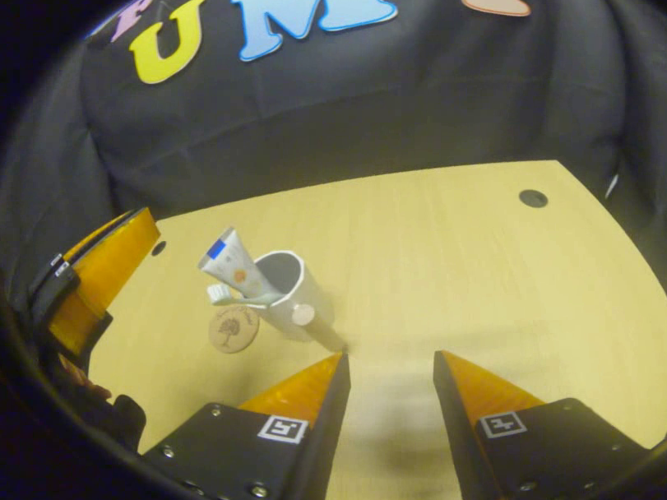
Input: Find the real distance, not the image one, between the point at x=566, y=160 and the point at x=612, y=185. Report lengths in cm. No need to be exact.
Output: 17
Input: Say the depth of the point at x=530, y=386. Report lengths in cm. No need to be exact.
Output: 19
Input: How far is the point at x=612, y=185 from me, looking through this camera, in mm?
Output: 376
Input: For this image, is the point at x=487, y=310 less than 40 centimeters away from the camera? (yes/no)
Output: yes
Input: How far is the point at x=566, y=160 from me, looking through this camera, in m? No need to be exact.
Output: 0.43
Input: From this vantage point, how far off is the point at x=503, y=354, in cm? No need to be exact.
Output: 23
